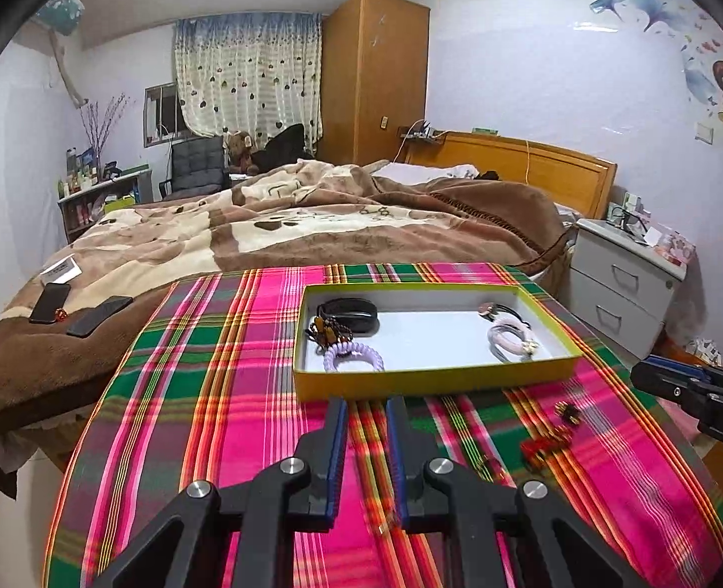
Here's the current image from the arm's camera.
The estimated depth of the plaid worktop at [222, 377] from the camera is 0.260 metres.
The estimated depth of the spot at [210, 493] from the camera is 0.057 metres.
The estimated depth of the yellow tray at [434, 374] from the camera is 0.237 metres.
The estimated depth of the spot at [313, 326] from the camera is 0.302 metres.
The estimated depth of the spot at [557, 183] from the camera is 1.149 metres.
The estimated depth of the spot at [515, 372] from the camera is 0.248 metres.
Measured from the camera, the farther of the spot at [414, 468] and the spot at [325, 140] is the spot at [325, 140].
